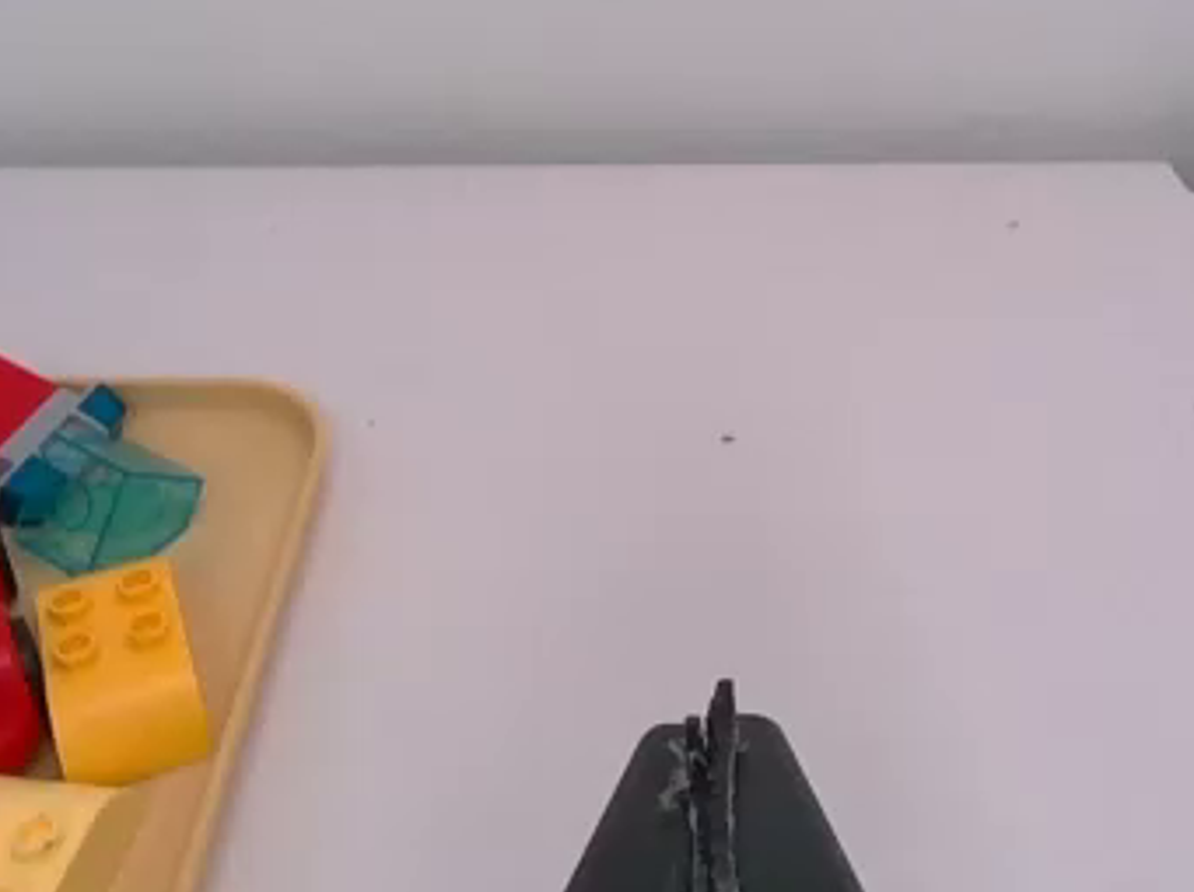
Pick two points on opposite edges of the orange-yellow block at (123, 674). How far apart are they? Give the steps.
Physical size ~ 3.2 cm
Edge pixels: (47, 693), (190, 658)
Apparent size = sqrt((190 - 47)**2 + (693 - 658)**2) = 147 px
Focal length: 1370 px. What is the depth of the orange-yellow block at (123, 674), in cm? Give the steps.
Distance = focal length * physical size / apparent size = 1370 * 3.2 / 147 = 29.8 cm
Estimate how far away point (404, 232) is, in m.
0.522
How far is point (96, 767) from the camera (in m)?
0.307
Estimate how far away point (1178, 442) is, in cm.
42.0
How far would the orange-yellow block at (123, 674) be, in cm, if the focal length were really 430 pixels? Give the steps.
Distance = focal length * physical size / apparent size = 430 * 3.2 / 147 = 9.4 cm
